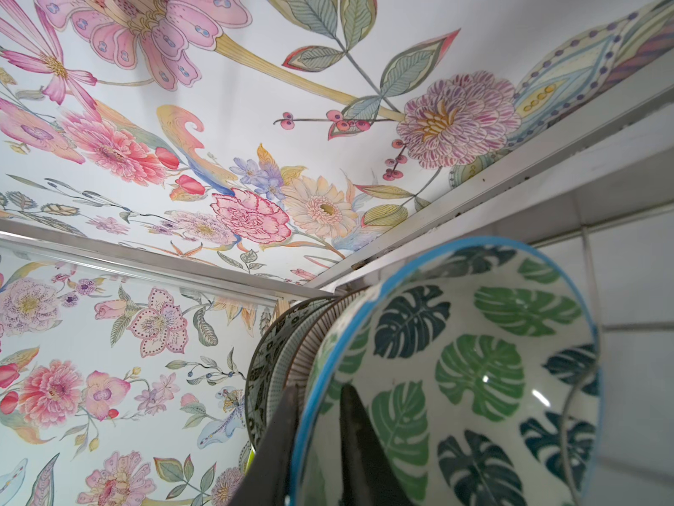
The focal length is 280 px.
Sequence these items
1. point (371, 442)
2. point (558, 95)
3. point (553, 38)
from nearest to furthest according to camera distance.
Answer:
point (371, 442)
point (553, 38)
point (558, 95)

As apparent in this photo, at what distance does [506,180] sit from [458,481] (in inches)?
7.73

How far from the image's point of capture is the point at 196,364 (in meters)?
0.755

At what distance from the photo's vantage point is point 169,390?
2.344ft

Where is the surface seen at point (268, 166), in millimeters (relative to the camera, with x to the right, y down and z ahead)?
(-81, -94, 317)

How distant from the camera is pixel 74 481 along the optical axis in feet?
1.969

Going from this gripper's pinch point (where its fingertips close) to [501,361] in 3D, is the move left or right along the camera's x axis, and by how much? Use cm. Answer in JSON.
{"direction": "right", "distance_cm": 8.4}

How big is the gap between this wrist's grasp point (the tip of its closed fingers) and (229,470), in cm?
83.8

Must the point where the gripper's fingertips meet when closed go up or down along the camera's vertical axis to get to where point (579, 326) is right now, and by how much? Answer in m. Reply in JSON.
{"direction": "up", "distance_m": 0.021}

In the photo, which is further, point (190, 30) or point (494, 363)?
point (190, 30)

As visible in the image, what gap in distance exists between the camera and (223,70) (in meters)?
0.216

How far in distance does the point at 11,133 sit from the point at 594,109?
0.574m

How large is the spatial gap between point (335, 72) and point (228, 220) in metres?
0.312

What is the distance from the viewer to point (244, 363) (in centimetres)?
80.7

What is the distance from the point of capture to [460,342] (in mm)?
142

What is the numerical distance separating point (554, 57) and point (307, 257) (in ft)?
1.393

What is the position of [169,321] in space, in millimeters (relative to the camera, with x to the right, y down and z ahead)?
(-463, 176, 749)

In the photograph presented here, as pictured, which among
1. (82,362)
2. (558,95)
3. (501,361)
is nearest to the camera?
(501,361)

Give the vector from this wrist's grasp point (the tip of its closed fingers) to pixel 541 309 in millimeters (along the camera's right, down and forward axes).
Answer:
(90, -26, 25)

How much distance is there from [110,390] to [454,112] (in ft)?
2.900

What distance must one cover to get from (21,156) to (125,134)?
0.685 ft

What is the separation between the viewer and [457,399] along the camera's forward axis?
0.148 m

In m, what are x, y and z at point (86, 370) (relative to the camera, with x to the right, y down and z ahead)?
(-0.608, 0.266, 0.650)

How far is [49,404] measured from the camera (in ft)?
1.997

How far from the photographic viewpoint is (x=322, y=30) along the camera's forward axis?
0.184 metres

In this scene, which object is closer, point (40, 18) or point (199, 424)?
point (40, 18)

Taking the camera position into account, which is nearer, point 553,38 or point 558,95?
point 553,38
